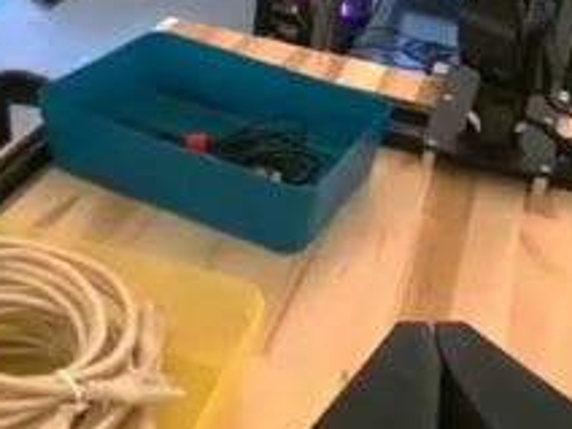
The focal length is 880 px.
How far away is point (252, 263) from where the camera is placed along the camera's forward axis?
2.207 ft

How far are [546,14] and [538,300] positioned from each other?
0.264m

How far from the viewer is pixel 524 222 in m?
0.759

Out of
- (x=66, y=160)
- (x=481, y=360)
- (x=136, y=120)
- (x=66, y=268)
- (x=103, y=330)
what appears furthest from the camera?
(x=136, y=120)

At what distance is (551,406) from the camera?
7.9 cm

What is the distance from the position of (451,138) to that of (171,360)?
379 mm

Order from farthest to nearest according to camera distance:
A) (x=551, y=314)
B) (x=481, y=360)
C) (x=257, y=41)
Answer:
(x=257, y=41) > (x=551, y=314) > (x=481, y=360)

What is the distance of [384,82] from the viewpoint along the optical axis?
3.168 ft

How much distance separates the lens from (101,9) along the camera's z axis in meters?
3.163

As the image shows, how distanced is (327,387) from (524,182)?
34.7 centimetres

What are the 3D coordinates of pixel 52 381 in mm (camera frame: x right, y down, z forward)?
(-112, 81, 433)

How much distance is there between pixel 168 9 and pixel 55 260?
2814 millimetres

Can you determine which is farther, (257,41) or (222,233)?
(257,41)

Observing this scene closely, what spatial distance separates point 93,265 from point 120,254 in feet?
0.117

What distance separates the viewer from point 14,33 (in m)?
2.931

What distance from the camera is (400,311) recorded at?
63.9cm

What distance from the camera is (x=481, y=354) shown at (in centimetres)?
9.3

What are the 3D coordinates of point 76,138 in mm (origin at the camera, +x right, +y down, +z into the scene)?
(-166, -61, 719)

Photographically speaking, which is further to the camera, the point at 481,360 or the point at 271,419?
the point at 271,419

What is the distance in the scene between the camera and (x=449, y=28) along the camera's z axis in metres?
2.935

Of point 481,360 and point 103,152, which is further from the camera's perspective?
point 103,152

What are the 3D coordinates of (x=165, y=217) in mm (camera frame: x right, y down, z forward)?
(-94, 2, 708)

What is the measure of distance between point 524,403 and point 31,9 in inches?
127.74
